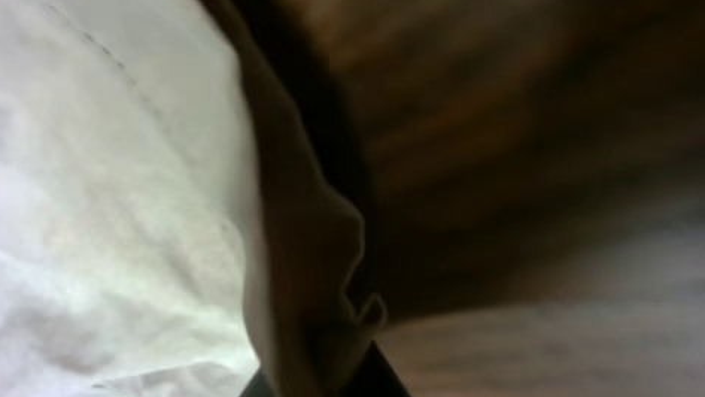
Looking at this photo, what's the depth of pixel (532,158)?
0.062 meters

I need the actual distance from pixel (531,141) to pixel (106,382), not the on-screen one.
0.149 meters

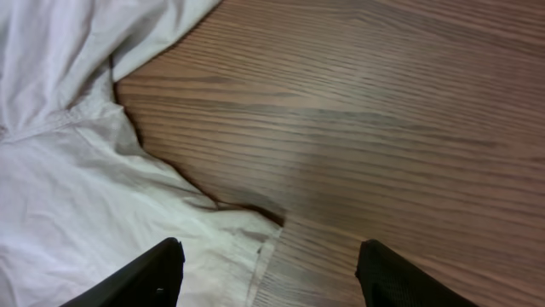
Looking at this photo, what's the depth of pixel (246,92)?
0.285 meters

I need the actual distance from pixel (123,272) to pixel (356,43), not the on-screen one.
0.265 meters

